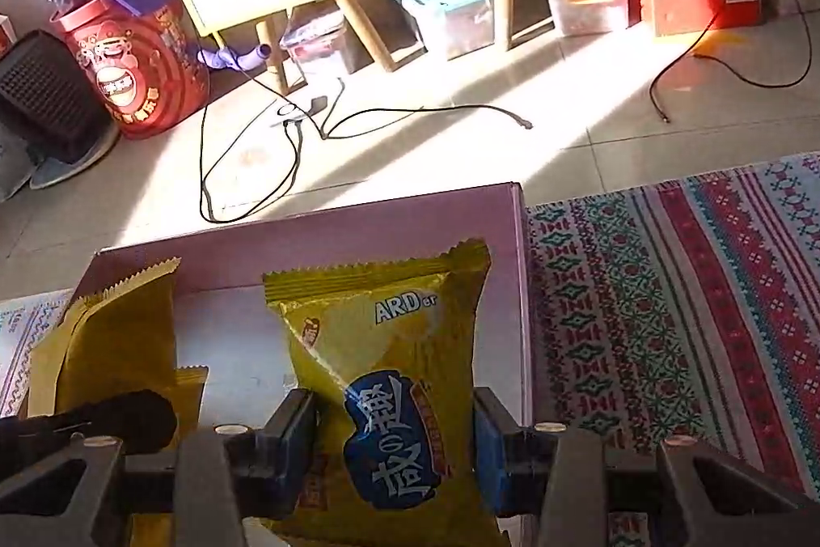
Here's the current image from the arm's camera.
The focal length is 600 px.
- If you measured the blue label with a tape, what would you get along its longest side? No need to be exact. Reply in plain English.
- The longest side of the blue label is approximately 3 cm.
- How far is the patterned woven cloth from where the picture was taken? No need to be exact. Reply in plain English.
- The scene depth at the patterned woven cloth is 21 cm.
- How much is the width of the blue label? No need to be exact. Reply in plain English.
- For the blue label, the width is 2 cm.
